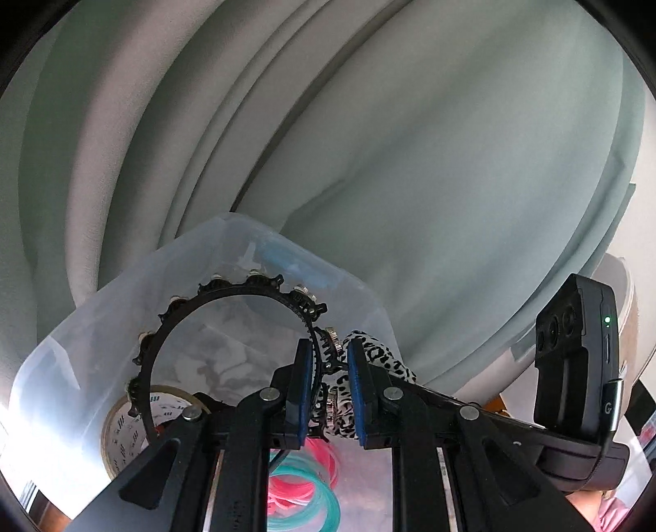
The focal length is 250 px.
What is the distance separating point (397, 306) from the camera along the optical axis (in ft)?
1.41

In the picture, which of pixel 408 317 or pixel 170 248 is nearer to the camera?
pixel 170 248

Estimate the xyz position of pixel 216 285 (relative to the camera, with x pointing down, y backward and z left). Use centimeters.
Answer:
(1.0, -13.5, 6.4)

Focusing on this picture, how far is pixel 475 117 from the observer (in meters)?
0.28

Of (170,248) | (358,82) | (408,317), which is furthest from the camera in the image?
(408,317)

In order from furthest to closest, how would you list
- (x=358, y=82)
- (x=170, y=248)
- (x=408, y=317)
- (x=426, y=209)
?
(x=408, y=317), (x=426, y=209), (x=358, y=82), (x=170, y=248)

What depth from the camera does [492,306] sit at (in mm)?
391

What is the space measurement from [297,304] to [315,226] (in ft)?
0.84

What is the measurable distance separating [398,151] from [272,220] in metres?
0.21

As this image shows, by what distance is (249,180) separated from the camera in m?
0.34

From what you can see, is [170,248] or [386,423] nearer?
[386,423]

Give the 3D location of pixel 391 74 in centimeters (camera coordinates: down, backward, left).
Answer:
(-27.0, -26.9, -8.9)

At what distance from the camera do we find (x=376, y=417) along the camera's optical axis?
7.0cm

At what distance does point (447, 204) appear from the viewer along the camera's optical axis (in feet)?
1.12

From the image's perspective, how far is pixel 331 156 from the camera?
1.075 ft

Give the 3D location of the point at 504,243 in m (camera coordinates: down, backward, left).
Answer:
(-0.043, -0.355, -0.302)

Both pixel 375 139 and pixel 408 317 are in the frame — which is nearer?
pixel 375 139

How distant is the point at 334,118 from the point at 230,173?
156mm

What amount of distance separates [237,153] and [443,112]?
0.948 feet

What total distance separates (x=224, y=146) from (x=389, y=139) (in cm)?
22.1

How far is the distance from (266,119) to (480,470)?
13.33 inches

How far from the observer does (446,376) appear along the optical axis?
50.7 cm

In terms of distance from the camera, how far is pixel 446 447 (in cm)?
5.8
